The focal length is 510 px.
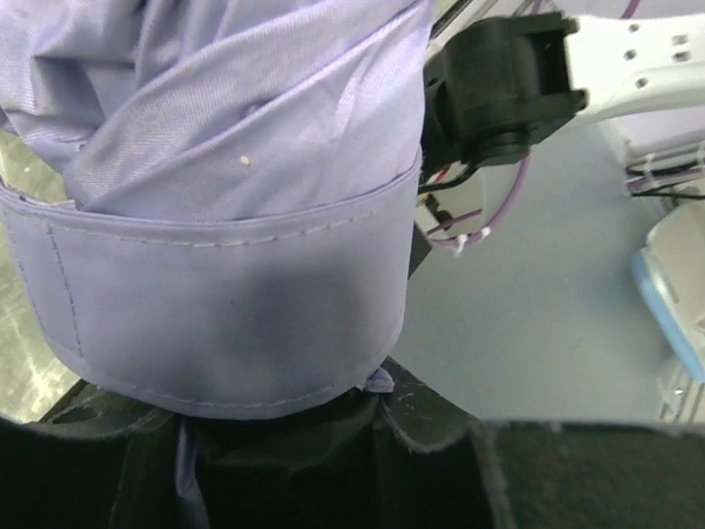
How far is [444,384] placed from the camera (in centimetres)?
44.1

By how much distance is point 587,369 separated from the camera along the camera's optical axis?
1.834ft

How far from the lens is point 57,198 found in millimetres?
285

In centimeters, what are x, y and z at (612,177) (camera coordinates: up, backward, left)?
(10.2, -62.3, -30.5)

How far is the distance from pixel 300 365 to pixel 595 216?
59.5cm

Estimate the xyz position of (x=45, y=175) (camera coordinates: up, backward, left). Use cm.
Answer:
(5.2, -28.4, 18.0)

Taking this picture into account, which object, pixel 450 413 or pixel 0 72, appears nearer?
pixel 0 72

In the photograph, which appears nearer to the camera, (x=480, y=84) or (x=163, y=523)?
(x=163, y=523)

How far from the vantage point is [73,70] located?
6.2 centimetres

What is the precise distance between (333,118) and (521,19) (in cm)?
30.8

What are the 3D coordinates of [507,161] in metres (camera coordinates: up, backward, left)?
(0.069, -0.350, -0.103)

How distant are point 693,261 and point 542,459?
2.427ft

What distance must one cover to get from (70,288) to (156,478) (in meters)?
0.028

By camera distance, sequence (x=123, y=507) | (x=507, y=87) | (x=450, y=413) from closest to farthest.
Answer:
(x=123, y=507), (x=450, y=413), (x=507, y=87)

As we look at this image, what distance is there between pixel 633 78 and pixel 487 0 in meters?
0.264

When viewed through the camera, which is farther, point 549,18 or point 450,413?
point 549,18

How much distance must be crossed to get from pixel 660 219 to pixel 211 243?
738mm

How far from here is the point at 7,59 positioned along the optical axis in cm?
6.0

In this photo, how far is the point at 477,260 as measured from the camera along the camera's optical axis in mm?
480

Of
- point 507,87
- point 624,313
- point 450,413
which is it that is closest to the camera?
point 450,413

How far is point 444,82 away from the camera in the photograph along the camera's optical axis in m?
0.342

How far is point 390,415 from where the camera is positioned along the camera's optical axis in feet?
0.255

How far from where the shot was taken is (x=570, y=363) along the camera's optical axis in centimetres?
54.3
